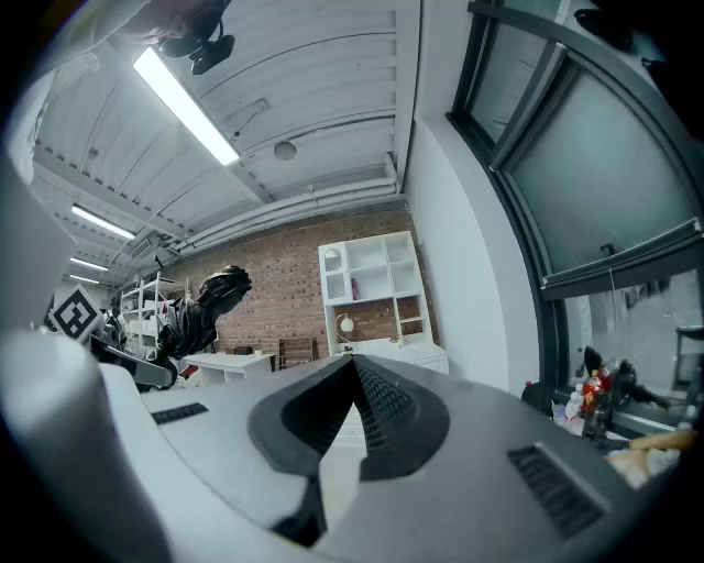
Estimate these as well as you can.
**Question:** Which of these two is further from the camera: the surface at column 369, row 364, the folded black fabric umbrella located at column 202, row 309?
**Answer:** Comparing how far the surface at column 369, row 364 and the folded black fabric umbrella located at column 202, row 309 are from the camera, the farther is the folded black fabric umbrella located at column 202, row 309.

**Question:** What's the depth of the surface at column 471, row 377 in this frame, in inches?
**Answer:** The z-distance from the camera to the surface at column 471, row 377 is 38.2 inches.

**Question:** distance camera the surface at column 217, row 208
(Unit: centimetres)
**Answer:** The distance between the lens and the surface at column 217, row 208 is 208.4 centimetres.

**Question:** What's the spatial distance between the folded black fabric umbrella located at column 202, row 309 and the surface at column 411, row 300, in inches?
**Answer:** The surface at column 411, row 300 lies at a distance from the folded black fabric umbrella located at column 202, row 309 of about 73.4 inches.

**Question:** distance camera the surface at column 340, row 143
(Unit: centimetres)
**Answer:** The surface at column 340, row 143 has a depth from the camera of 154.9 centimetres.

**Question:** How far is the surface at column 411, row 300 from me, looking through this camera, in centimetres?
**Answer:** The z-distance from the camera to the surface at column 411, row 300 is 184.4 centimetres.

